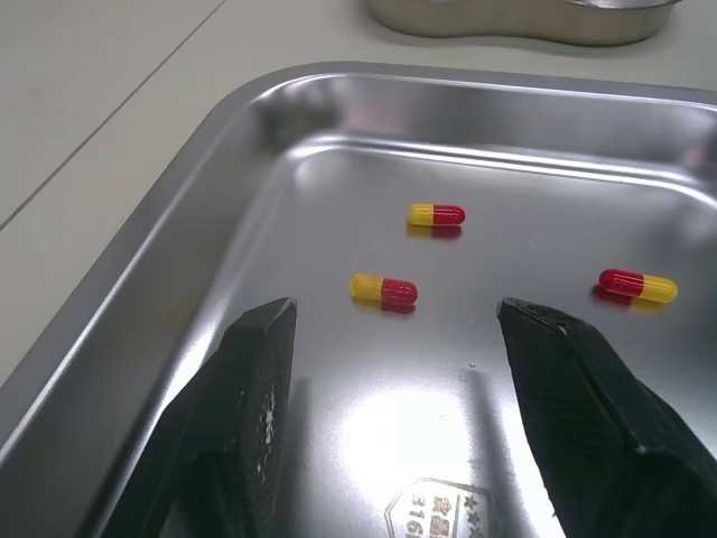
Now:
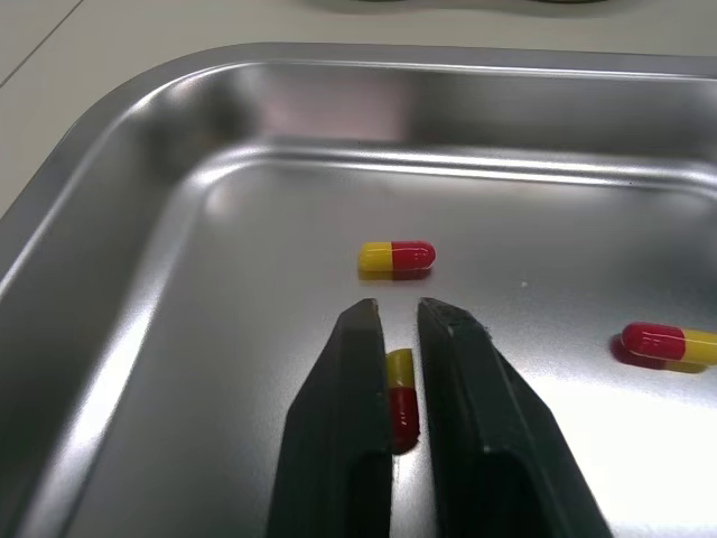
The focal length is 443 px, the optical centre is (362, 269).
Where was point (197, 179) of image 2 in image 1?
[293, 154]
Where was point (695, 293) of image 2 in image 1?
[658, 256]
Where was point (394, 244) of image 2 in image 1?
[436, 206]
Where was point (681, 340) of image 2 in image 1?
[641, 281]
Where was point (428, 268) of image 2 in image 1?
[459, 225]
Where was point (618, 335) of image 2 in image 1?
[596, 278]
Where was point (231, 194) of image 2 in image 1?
[316, 168]
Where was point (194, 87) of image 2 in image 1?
[302, 88]
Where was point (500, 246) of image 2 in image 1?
[514, 215]
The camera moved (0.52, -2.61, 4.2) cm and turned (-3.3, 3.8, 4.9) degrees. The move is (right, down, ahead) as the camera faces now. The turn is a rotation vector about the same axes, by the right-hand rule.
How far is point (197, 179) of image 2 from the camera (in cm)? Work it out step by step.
Match in image 1: (293, 154)
Lens distortion: small
Corrected for the turn = (293, 154) rotated by (3.3, -3.8, -4.9) degrees = (250, 132)
Shift in x = 250 - 197 = 53 px
Pixels from centre = 250 - 362 = -112 px
Depth = (focal length * move right - pixels from centre * move ahead) / shift = (443 * 0.52 - (-112) * 4.2) / 53 = (230.36 - (-470.4)) / 53 = 700.76 / 53 = 13.2 cm
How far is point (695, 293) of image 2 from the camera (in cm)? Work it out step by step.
Match in image 1: (658, 256)
Lens distortion: small
Corrected for the turn = (658, 256) rotated by (3.3, -3.8, -4.9) degrees = (615, 208)
Shift in y = 208 - 293 = -85 px
Pixels from centre = 208 - 269 = -61 px
Depth = (focal length * move down - pixels from centre * move ahead) / shift = (443 * (-2.61) - (-61) * 4.2) / (-85) = (-1156.23 - (-256.2)) / (-85) = -900.03 / (-85) = 10.6 cm
